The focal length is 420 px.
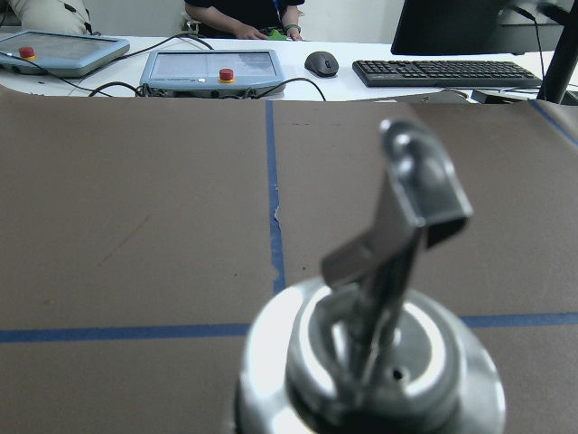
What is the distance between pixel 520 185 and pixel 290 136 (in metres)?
0.269

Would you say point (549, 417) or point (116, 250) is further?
point (116, 250)

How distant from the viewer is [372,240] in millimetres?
137

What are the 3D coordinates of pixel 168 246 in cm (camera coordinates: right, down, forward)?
(-10.2, 2.6, 35.0)

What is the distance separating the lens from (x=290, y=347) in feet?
0.572

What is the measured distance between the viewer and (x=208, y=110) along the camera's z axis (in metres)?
0.568

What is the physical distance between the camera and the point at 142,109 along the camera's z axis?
0.558 metres

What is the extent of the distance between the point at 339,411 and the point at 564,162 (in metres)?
0.491

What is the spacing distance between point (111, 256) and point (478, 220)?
333 millimetres

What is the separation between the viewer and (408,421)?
0.153 meters

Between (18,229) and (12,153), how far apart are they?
0.145m

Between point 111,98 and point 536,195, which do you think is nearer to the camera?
point 536,195

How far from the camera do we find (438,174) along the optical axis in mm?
124

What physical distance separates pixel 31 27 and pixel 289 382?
137.8cm

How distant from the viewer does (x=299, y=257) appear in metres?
0.348

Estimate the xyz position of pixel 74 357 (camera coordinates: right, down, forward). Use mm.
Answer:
(-136, 90, 264)

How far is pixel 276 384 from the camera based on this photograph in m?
0.173

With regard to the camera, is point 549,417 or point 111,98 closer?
point 549,417

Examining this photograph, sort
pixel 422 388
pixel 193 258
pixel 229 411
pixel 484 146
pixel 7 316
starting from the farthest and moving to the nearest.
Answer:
pixel 484 146 → pixel 193 258 → pixel 7 316 → pixel 229 411 → pixel 422 388

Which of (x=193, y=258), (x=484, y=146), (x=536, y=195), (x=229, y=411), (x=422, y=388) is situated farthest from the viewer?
(x=484, y=146)

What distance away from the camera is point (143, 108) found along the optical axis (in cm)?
56.1

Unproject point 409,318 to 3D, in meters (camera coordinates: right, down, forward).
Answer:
(0.050, 0.044, 0.177)

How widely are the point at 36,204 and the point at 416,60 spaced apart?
0.984m
